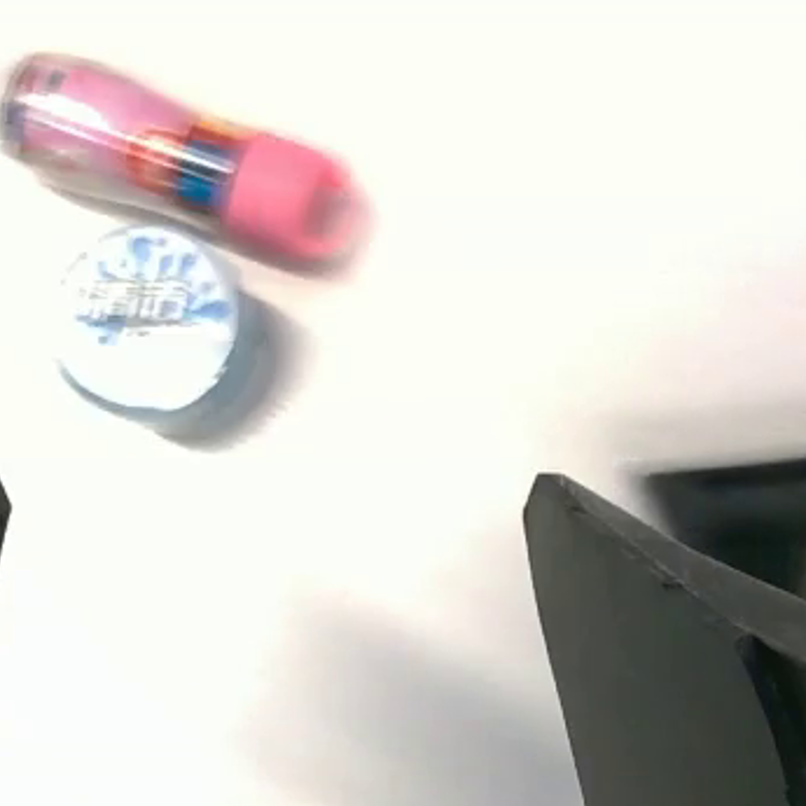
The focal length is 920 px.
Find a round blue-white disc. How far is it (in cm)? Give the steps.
Location: (148, 295)
Endpoints: (143, 409), (156, 227)
Apparent size = sqrt((156 - 143)^2 + (409 - 227)^2) = 182 px
True size: about 5.9 cm
Distance from the camera = focal length * true size / apparent size = 920 * 5.9 / 182 = 29.8 cm
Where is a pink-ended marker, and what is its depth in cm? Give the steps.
Location: (101, 136)
Endpoints: (5, 98), (357, 236)
Apparent size = sqrt((357 - 5)^2 + (236 - 98)^2) = 378 px
True size: about 14.1 cm
Distance from the camera = focal length * true size / apparent size = 920 * 14.1 / 378 = 34.3 cm
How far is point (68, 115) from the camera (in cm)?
33.0
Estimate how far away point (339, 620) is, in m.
0.340
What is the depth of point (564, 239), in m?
0.351
